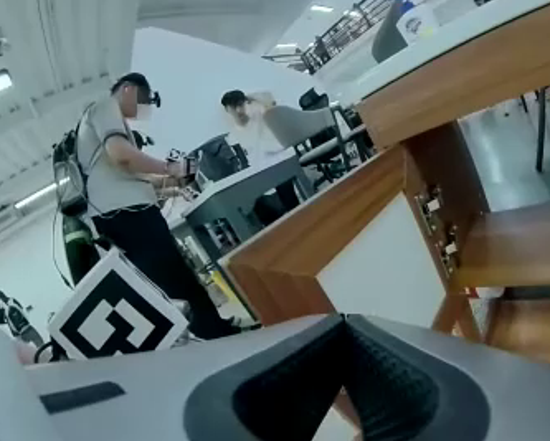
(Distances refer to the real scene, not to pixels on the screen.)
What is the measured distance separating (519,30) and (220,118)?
3.788 meters

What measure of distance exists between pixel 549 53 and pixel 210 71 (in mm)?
4340

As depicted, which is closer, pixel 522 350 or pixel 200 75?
pixel 522 350

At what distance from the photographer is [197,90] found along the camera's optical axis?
11.227 feet

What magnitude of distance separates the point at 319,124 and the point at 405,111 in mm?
1199

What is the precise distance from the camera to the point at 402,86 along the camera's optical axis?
0.772ft

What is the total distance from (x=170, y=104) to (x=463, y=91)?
3.591 m

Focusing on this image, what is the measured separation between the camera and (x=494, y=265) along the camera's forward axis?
11.56 inches

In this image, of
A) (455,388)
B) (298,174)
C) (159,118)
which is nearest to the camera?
(455,388)

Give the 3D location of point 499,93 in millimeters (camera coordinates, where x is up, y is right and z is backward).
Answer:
(122, 206, -155)

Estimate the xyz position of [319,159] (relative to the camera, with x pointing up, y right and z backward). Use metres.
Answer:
(0.404, 0.283, -1.602)

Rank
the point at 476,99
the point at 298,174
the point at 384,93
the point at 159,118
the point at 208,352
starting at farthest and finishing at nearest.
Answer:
the point at 159,118 > the point at 298,174 > the point at 384,93 > the point at 476,99 > the point at 208,352

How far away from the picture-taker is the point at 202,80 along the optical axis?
11.554 ft

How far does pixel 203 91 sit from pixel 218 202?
3277 mm

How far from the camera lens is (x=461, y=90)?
18.4 cm

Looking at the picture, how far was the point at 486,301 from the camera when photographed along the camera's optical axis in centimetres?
40.7

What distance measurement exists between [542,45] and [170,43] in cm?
450.1

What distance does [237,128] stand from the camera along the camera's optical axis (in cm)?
223.4

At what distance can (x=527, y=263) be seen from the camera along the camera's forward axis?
0.248 m

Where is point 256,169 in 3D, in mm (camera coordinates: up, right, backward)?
(198, -74, -983)

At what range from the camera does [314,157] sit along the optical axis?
1598 mm

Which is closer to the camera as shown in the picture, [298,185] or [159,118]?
[298,185]
